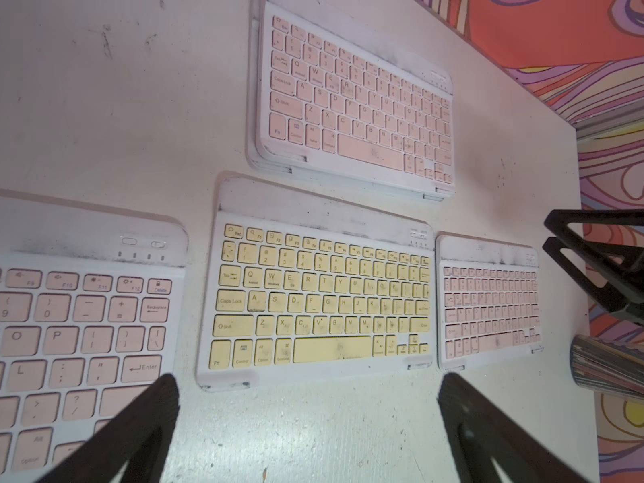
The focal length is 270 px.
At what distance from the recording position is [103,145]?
0.167m

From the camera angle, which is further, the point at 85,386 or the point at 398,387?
the point at 398,387

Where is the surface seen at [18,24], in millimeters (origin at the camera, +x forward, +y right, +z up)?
(149, -181, 121)

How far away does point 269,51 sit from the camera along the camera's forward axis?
0.723 feet

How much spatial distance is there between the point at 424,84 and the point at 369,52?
8.4cm

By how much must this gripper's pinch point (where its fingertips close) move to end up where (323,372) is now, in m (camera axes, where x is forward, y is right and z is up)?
(0.141, 0.006, -0.058)

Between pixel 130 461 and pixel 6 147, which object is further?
pixel 6 147

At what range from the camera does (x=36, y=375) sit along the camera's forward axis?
14.2cm

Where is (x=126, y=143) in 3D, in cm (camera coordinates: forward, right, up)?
(17.4, -13.1, 6.2)

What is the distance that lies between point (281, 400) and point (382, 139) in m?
0.246

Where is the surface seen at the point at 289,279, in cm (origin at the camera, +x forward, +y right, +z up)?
(22.7, -2.8, -2.9)

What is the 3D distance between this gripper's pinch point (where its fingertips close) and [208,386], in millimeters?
125

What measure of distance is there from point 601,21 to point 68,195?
0.680 metres

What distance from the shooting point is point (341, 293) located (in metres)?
0.255

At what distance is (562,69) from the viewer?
19.56 inches

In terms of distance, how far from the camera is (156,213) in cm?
18.1

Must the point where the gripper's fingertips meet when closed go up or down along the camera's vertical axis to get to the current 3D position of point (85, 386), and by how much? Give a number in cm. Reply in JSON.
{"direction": "down", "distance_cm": 3.1}

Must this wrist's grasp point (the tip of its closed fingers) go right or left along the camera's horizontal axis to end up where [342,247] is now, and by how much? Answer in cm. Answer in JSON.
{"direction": "right", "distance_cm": 2.4}

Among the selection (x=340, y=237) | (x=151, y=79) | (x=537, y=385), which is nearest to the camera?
(x=151, y=79)

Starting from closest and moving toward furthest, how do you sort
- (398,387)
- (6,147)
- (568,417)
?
(6,147)
(398,387)
(568,417)

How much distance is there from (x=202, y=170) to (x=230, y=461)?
0.201m

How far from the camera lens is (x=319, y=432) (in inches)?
9.20

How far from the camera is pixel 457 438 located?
8.9cm

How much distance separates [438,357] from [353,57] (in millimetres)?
321

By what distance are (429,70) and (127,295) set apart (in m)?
0.385

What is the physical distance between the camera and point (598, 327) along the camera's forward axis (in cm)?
58.4

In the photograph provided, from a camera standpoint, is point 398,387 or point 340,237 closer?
point 340,237
